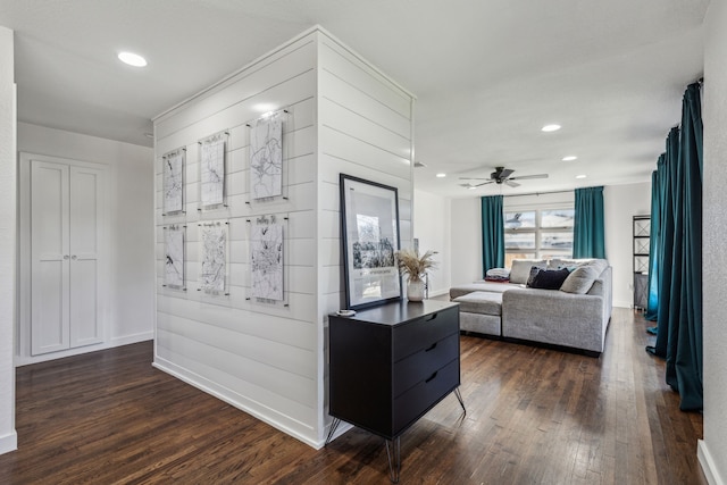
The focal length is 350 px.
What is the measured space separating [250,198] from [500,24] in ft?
6.33

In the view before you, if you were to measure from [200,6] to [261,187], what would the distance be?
1063 mm

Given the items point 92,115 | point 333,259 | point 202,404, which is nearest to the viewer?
point 333,259

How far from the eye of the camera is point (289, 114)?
7.50ft

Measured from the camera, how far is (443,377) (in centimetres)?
234

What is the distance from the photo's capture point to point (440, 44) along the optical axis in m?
2.25

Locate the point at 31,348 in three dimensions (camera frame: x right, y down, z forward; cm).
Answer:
(-343, 109, 364)

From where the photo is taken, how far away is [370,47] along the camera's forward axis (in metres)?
2.30

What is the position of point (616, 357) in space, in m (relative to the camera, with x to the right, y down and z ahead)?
(2.72, 1.24, 3.80)

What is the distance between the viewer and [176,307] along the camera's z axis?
326 centimetres

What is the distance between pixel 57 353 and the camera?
150 inches

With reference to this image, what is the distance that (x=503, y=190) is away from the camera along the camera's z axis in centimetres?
776

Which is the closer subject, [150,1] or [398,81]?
[150,1]

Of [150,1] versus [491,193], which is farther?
[491,193]

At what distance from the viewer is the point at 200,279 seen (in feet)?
9.75

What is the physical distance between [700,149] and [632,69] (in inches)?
28.7

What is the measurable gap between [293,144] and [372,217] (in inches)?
28.4

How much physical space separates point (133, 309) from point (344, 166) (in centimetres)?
373

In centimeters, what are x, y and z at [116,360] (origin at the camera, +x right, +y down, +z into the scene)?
(-260, 125, 372)

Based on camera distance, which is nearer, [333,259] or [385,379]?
[385,379]

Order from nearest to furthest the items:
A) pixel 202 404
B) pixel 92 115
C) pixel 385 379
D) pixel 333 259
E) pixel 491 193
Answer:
pixel 385 379, pixel 333 259, pixel 202 404, pixel 92 115, pixel 491 193

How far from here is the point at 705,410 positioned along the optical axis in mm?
1936

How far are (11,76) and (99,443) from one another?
2.29 meters
